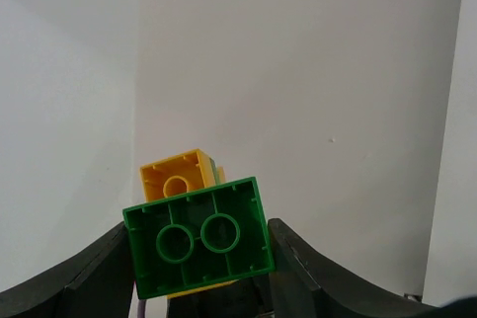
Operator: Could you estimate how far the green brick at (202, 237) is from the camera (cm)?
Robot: The depth is 12.9 cm.
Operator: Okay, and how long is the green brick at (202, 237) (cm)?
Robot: 4.7 cm.
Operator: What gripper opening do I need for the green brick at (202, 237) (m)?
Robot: 0.032 m
